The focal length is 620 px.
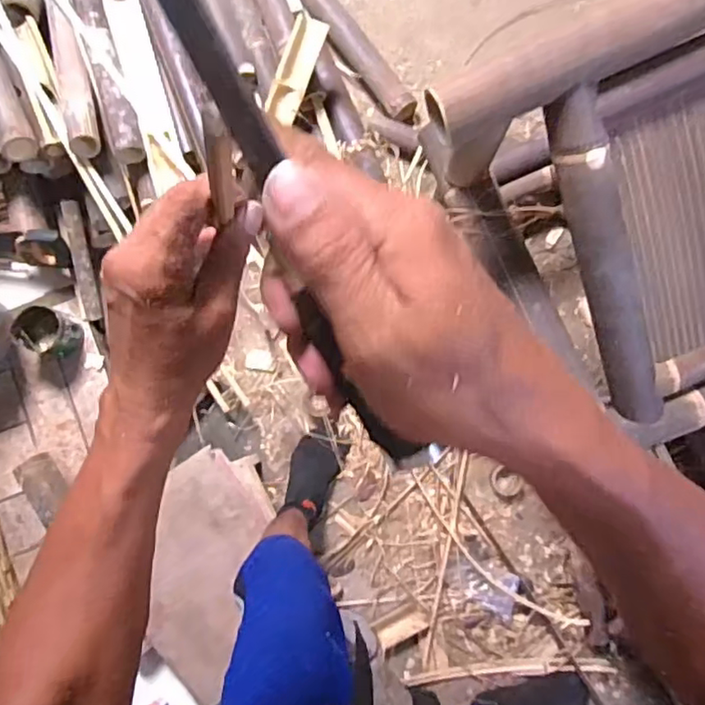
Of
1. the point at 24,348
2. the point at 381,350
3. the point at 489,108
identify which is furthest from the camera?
the point at 24,348

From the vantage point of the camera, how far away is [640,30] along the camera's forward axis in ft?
2.364

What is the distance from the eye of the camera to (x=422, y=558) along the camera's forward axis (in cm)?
127.3

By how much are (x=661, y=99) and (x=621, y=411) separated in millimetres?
419

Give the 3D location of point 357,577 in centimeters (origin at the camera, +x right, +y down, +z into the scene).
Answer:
(0.6, 46.7, 127.1)

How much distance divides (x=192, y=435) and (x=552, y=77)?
2.887 ft

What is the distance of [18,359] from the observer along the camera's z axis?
125.2cm

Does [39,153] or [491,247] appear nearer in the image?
[491,247]

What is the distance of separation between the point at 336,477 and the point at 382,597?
26.0cm

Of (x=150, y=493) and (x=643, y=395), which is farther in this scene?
(x=643, y=395)

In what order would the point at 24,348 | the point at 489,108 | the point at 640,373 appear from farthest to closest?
the point at 24,348 > the point at 640,373 > the point at 489,108

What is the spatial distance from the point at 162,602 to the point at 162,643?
0.073m

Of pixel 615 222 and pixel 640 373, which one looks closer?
pixel 615 222

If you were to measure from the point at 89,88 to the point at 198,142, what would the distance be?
0.750 ft

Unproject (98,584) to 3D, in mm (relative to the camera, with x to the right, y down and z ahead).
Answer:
(-147, 135, 344)

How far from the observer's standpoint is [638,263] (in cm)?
86.2

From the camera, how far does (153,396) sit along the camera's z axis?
34.3cm

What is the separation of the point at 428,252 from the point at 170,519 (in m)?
1.102

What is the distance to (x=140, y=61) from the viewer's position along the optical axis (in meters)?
1.202

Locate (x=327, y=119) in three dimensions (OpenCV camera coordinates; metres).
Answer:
(-0.059, -0.493, 1.313)

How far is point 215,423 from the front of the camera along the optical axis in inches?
51.76

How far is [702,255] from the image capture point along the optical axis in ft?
2.860

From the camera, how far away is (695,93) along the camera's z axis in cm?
78.7
